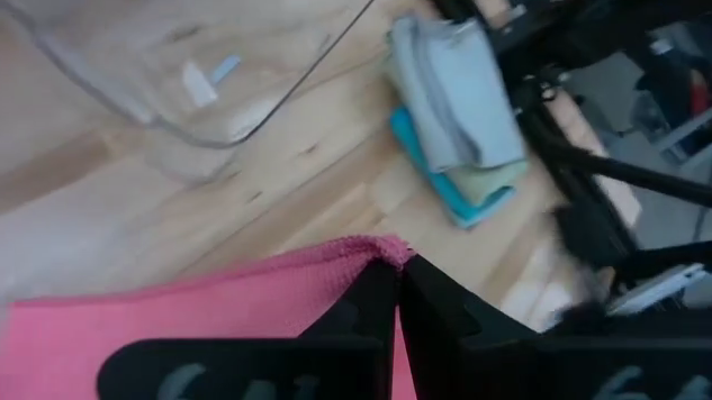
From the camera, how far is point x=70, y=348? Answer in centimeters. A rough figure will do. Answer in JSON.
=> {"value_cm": 23}
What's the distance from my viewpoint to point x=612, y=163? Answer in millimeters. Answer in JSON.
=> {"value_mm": 501}
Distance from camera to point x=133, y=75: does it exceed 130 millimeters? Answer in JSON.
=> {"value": true}
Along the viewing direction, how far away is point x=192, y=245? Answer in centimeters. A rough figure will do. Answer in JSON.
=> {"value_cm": 29}
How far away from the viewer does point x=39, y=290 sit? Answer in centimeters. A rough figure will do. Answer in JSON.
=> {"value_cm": 24}
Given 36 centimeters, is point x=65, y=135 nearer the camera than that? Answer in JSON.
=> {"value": true}
